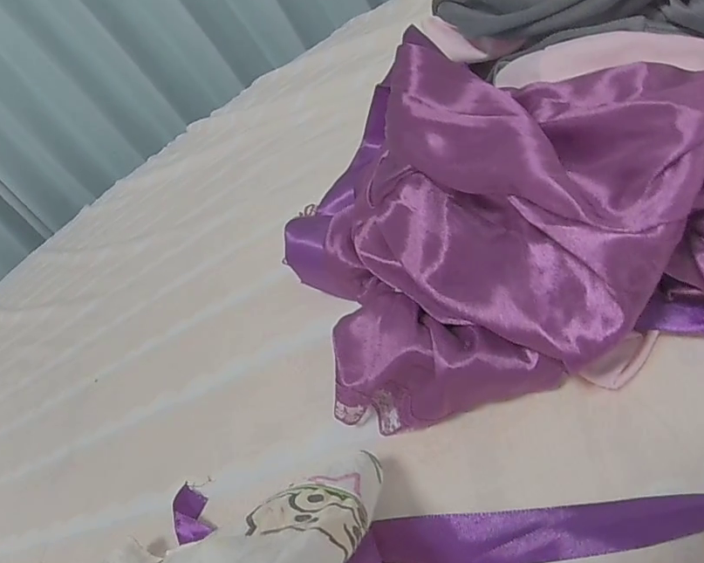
- Depth reading at the surface at (x=56, y=366)?
A. 833 millimeters
B. 404 millimeters
C. 3541 millimeters
D. 1718 millimeters
- B. 404 millimeters
- Could you work out the distance between the surface at (x=284, y=435) and the surface at (x=447, y=327)?
A. 130 millimeters
B. 261 millimeters
C. 184 millimeters
D. 92 millimeters
- D. 92 millimeters
- Which object has the greater depth, the surface at (x=284, y=435) or the surface at (x=285, y=35)?
A. the surface at (x=285, y=35)
B. the surface at (x=284, y=435)
- A. the surface at (x=285, y=35)
- Is the distance from the camera to the surface at (x=569, y=124) greater than the distance to the surface at (x=3, y=438)?
A. Yes
B. No
- B. No
